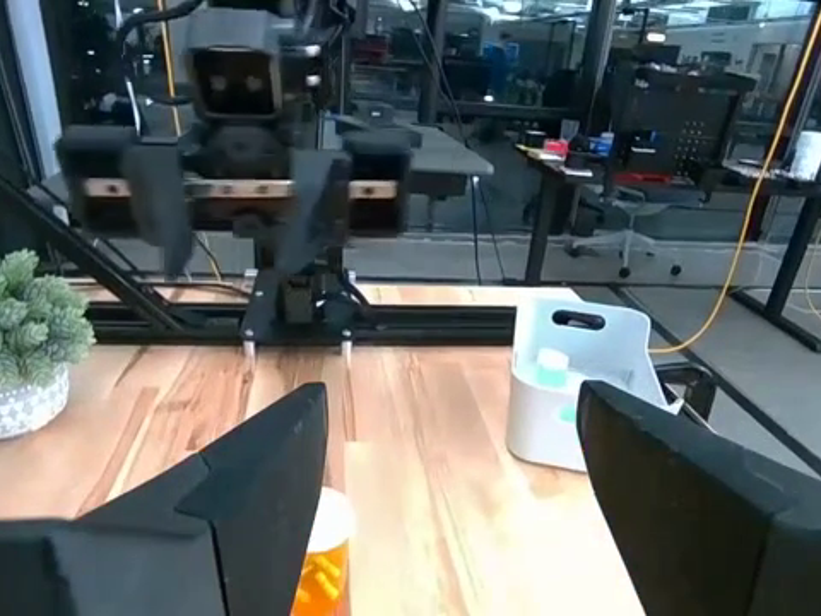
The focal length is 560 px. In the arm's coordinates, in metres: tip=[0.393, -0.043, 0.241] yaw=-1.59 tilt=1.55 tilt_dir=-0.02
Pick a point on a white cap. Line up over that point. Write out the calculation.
White cap: at (334, 521)
Where the gripper would land: below the picture
Offset right in the picture ≈ -0.039 m
Offset up in the picture ≈ 0.159 m
Picture right, in the arm's axes = (cos(yaw), sin(yaw)) = (cos(-1.59), sin(-1.59)) = (-0.019, -1.000)
Picture up, in the arm's axes = (-sin(yaw), cos(yaw)) = (1.000, -0.019)
Move = offset right · picture right + offset up · picture up = -0.039 · (-0.019, -1.000) + 0.159 · (1.000, -0.019) = (0.160, 0.036) m
New position = tip + move = (0.393, -0.043) + (0.160, 0.036) = (0.553, -0.007) m
Distance to move = √(0.160² + 0.036²) = 0.164 m
Lined up already (within 0.02 m)? 0.164 ≥ 0.02, so no
